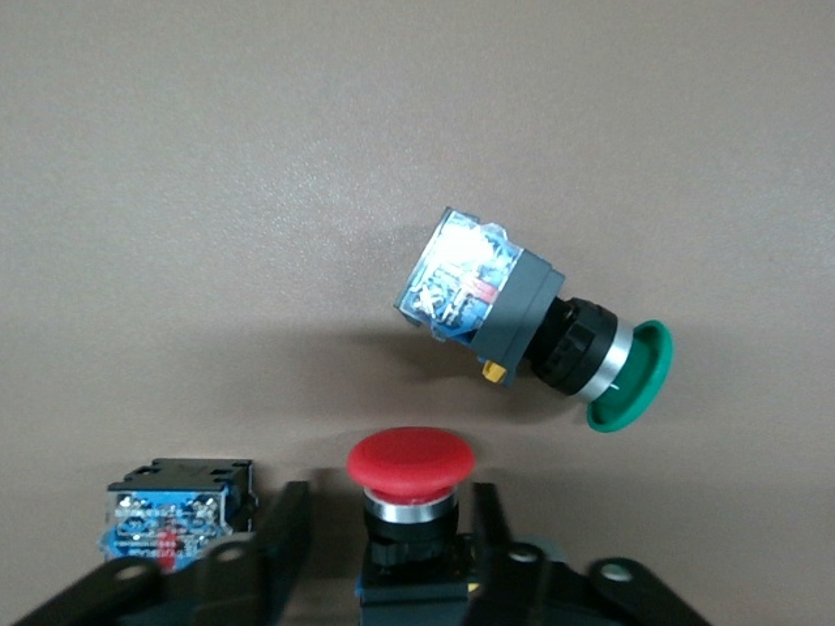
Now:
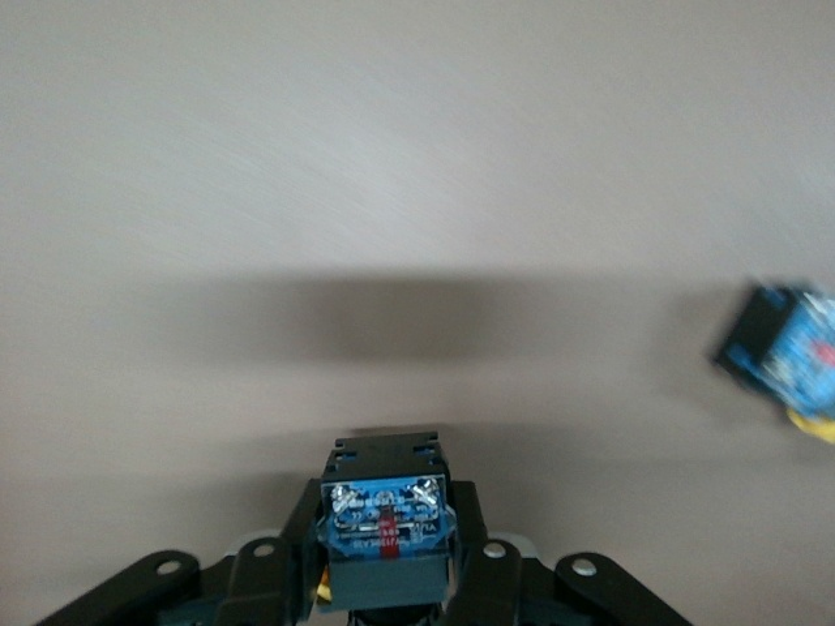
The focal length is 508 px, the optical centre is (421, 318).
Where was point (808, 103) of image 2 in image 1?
[495, 57]
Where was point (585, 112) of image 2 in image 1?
[267, 62]
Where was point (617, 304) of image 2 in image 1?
[308, 252]
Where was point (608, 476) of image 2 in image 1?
[308, 434]
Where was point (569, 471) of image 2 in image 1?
[266, 427]
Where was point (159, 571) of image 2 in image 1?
on the gripper
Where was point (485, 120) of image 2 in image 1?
[167, 68]
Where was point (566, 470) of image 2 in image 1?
[263, 425]
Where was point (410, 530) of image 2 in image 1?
moved
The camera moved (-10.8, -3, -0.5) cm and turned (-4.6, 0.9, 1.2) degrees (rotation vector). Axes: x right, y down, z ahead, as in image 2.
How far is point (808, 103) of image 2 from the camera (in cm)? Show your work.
In image 1: (495, 57)
Lens distortion: small
With the camera's turn undone = (495, 57) rotated by (4.6, -0.9, -1.2) degrees = (484, 2)
Parallax in x = 484 − 808 = -324 px
Pixels from centre = 484 − 421 = 63 px
Depth = (focal length × move right − pixels from centre × move ahead) / parallax = (508 × (-10.8) − 63 × (-0.5)) / (-324) = (-5486.4 − (-31.5)) / (-324) = -5454.9 / (-324) = 16.8 cm
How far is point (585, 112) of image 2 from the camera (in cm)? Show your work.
In image 1: (267, 62)
Lens distortion: small
With the camera's turn undone = (267, 62) rotated by (4.6, -0.9, -1.2) degrees = (245, 11)
Parallax in x = 245 − 585 = -340 px
Pixels from centre = 245 − 421 = -176 px
Depth = (focal length × move right − pixels from centre × move ahead) / parallax = (508 × (-10.8) − (-176) × (-0.5)) / (-340) = (-5486.4 − 88) / (-340) = -5574.4 / (-340) = 16.4 cm
